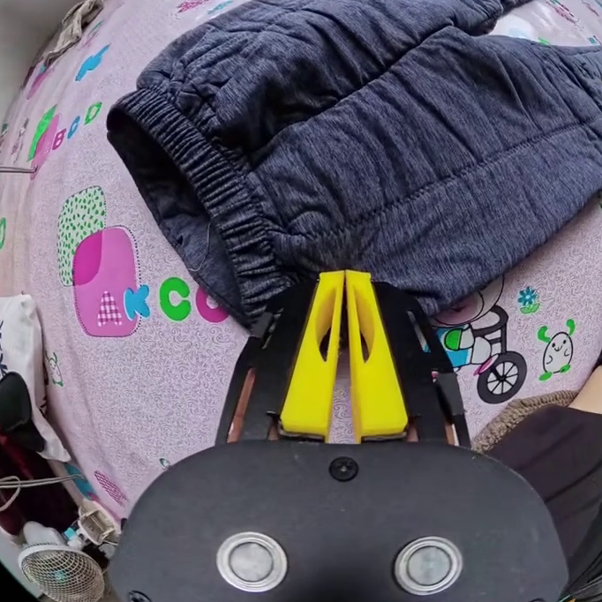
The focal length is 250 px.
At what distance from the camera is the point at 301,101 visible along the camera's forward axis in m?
0.178

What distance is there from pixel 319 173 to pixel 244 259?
87 millimetres

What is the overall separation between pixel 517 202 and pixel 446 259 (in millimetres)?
91

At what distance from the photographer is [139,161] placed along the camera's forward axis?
0.756ft

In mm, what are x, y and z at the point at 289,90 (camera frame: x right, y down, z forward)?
(-18, -185, 171)

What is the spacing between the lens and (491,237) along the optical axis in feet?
0.515

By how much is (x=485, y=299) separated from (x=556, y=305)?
0.107m

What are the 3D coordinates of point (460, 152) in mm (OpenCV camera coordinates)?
(128, -122, 151)

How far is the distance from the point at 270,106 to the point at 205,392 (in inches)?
11.99

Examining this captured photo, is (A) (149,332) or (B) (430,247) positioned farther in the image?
(A) (149,332)

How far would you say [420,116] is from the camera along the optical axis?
0.494 feet

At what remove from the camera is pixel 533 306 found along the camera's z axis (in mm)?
189

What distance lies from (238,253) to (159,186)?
0.520 ft

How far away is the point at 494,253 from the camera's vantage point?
0.514ft

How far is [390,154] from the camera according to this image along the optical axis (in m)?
0.162

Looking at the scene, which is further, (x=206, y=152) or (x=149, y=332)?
(x=149, y=332)

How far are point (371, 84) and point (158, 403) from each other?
442 mm

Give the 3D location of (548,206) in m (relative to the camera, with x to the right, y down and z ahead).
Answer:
(0.216, -0.080, 0.135)

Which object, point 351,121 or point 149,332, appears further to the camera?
point 149,332

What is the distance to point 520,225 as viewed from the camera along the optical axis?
0.149 meters

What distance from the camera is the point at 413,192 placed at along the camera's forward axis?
0.163 meters
